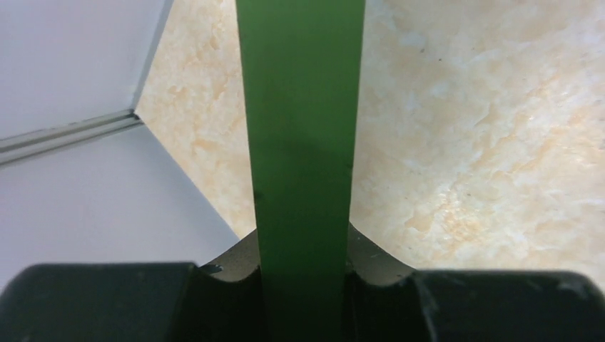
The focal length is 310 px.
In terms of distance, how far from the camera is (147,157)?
2.063 feet

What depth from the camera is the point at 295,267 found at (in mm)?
71

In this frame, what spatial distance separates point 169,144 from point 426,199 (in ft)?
1.558

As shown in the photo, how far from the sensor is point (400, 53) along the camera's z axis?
319 mm

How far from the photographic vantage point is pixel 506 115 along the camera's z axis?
0.293m

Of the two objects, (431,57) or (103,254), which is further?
(103,254)

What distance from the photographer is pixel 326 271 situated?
2.81 inches

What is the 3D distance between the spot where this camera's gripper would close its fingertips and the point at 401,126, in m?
0.237

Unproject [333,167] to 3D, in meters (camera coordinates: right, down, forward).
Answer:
(0.005, -0.001, 0.060)

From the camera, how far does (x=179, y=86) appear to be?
0.515 metres

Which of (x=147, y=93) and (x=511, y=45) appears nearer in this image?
(x=511, y=45)

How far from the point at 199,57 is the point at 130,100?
224 millimetres

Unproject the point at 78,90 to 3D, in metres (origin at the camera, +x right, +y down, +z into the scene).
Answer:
(-0.366, -0.128, 0.488)

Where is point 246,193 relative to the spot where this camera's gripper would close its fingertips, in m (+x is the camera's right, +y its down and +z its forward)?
(-0.106, 0.020, 0.386)

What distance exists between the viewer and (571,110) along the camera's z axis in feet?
0.874

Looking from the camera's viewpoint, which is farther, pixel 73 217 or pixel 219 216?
pixel 219 216

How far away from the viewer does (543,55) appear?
0.858 feet

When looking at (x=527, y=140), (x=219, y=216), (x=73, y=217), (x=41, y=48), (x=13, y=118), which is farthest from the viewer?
(x=219, y=216)

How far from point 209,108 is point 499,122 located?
1.321 feet

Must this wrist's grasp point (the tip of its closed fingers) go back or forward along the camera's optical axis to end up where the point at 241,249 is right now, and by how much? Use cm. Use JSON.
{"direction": "back", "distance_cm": 5.9}

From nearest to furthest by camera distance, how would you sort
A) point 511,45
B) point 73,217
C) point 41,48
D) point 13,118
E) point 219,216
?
point 511,45, point 41,48, point 13,118, point 73,217, point 219,216

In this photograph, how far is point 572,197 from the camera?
0.292m

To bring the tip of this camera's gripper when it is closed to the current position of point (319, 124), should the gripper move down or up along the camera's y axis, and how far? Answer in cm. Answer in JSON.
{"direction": "up", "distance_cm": 2.8}

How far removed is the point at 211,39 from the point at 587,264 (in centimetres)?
52.5

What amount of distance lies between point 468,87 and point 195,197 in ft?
1.721

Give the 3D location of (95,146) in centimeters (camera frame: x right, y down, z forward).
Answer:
(-40.5, -4.7, 58.2)

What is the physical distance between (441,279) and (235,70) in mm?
451
